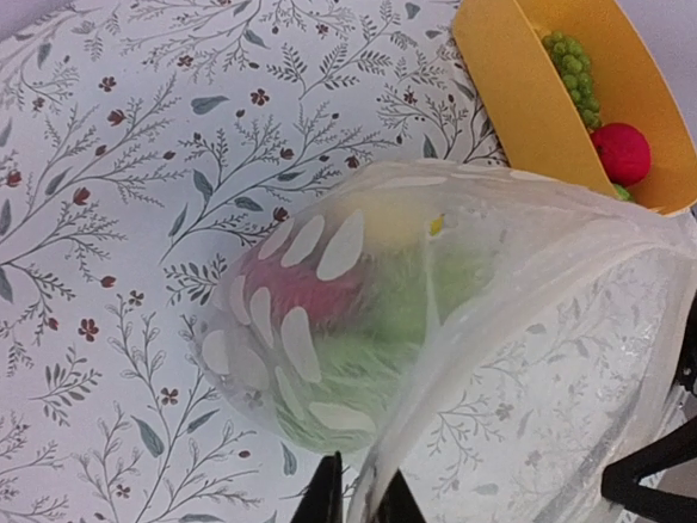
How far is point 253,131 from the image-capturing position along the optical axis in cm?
32.2

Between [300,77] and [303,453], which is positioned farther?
[300,77]

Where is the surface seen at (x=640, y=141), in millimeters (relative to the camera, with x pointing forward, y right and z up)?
(355, 320, 133)

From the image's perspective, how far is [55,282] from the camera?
0.845 feet

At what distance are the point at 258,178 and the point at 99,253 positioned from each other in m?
0.139

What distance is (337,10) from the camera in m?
0.372

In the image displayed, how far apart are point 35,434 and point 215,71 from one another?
338 mm

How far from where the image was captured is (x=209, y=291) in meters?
0.288

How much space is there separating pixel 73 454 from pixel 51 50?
36.2 centimetres

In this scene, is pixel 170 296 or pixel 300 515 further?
pixel 170 296

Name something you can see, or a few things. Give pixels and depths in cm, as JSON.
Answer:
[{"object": "grapes", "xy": [571, 59], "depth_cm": 39.5}]

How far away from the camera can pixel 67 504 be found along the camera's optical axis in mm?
223

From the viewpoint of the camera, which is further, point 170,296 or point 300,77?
point 300,77

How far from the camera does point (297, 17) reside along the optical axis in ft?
1.174

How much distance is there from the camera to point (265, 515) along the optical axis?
10.33 inches

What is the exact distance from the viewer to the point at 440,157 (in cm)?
36.2

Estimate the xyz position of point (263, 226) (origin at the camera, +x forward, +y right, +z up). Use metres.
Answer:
(0.309, -0.066, 0.027)

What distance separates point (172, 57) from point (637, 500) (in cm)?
45.0
